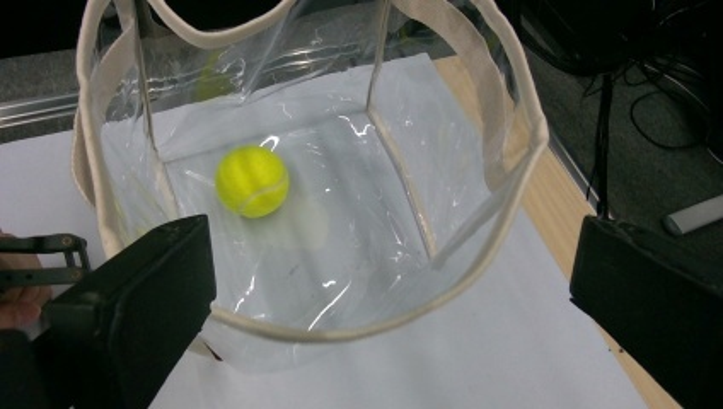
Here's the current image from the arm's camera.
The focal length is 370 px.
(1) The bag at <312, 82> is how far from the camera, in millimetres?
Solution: 434 millimetres
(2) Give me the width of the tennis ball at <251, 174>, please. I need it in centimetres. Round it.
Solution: 6 centimetres
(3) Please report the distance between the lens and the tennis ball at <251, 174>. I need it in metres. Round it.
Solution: 0.32 metres
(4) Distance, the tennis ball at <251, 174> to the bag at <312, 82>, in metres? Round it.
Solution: 0.16 metres
